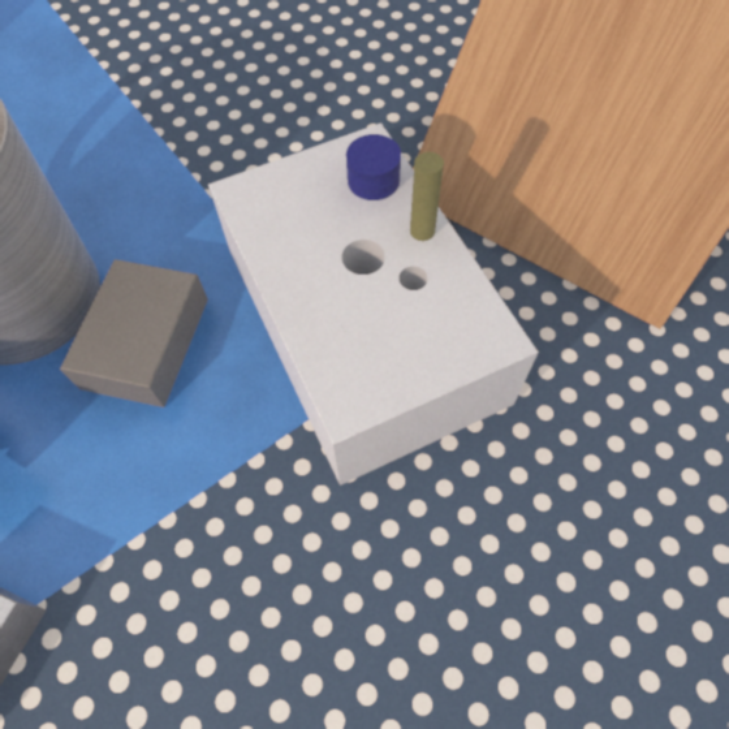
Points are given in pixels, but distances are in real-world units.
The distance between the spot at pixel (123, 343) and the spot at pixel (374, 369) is 130 millimeters.
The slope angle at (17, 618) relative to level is 90 deg.
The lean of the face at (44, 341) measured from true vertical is 2 deg.
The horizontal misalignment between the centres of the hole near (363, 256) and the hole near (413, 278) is 26 millimeters.
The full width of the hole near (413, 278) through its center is 13 millimeters.
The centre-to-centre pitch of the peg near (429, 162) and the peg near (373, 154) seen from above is 39 millimeters.
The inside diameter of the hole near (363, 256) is 20 millimeters.
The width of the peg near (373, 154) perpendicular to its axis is 26 millimeters.
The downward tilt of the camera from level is 63 deg.
